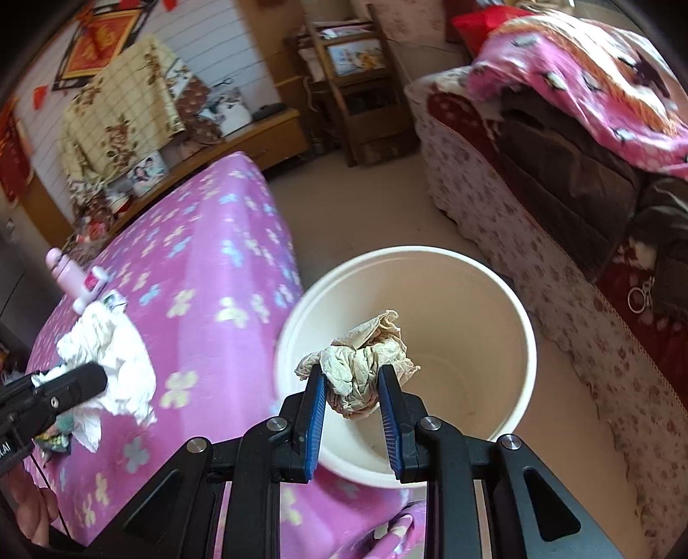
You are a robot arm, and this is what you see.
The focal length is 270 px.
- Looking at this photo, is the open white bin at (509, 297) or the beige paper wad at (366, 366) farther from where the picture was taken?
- the open white bin
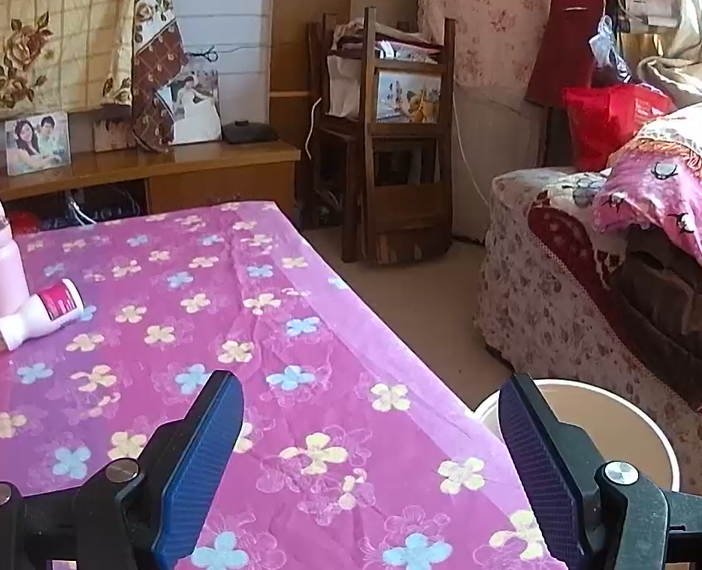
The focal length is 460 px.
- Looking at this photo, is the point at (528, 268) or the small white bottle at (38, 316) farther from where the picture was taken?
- the point at (528, 268)
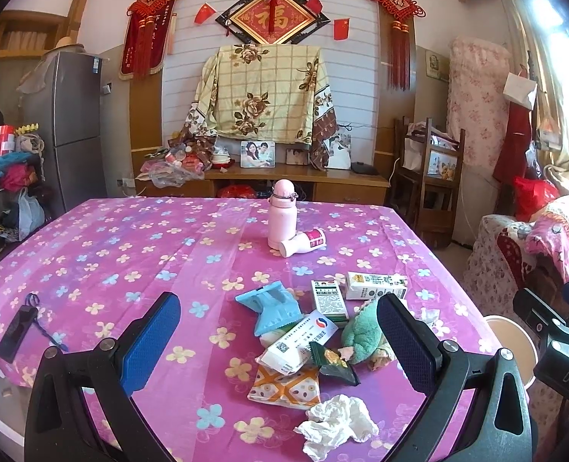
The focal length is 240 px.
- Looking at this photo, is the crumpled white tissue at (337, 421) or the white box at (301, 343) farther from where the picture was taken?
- the white box
